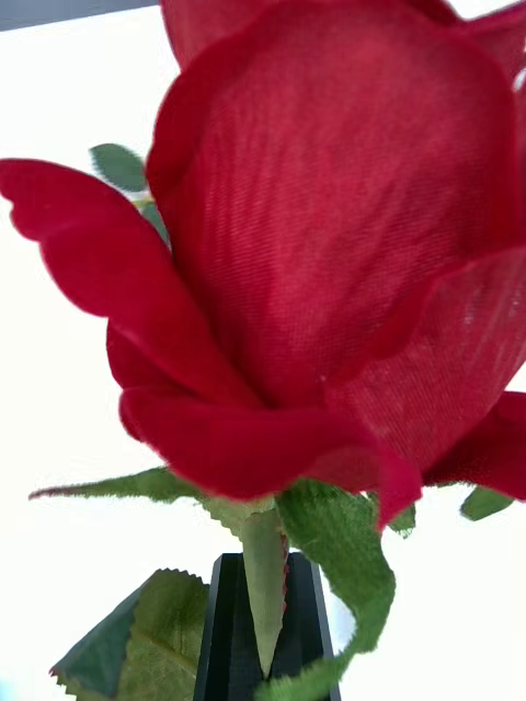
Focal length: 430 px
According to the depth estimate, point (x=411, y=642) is 301 mm from the camera.
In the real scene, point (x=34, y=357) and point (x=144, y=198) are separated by 139 mm, point to point.
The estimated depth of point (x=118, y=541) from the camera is 314 mm.
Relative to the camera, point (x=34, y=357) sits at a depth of 311 mm.
